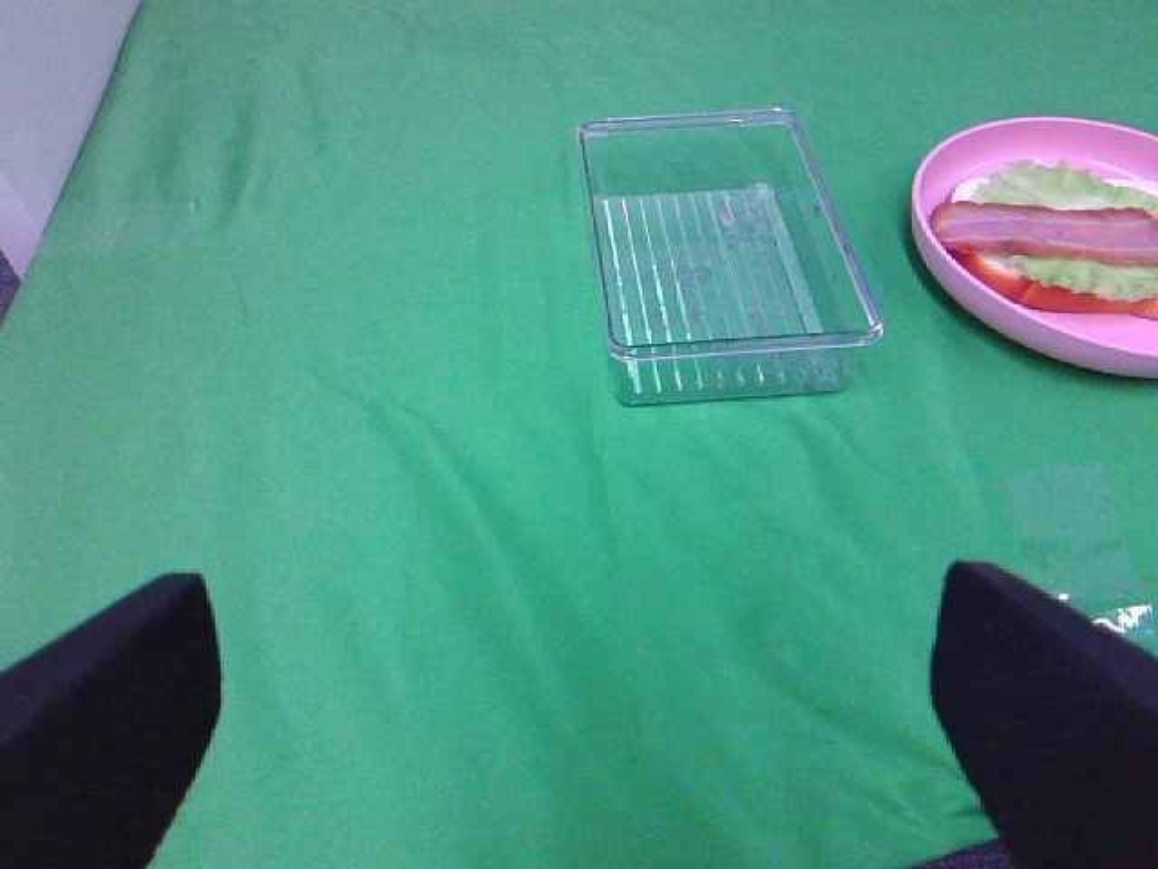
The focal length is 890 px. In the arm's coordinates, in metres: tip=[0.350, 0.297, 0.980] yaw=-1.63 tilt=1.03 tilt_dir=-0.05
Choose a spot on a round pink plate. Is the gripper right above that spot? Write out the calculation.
Round pink plate: pixel (1104, 343)
Spot straight below the gripper: below the picture
Gap right in the picture ≈ 0.267 m
Gap up in the picture ≈ 0.246 m
Picture right, in the arm's axes = (cos(yaw), sin(yaw)) = (cos(-1.63), sin(-1.63)) = (-0.059, -0.998)
Picture up, in the arm's axes = (-sin(yaw), cos(yaw)) = (0.998, -0.059)
Move = gap right × picture right + gap up × picture up = 0.267 × (-0.059, -0.998) + 0.246 × (0.998, -0.059) = (0.230, -0.281) m
Goal = tip + move = (0.350, 0.297) + (0.230, -0.281) = (0.580, 0.016) m
Distance to move = √(0.230² + (-0.281)²) = 0.363 m
Lined up (within 0.02 m)? 0.363 ≥ 0.02, so no
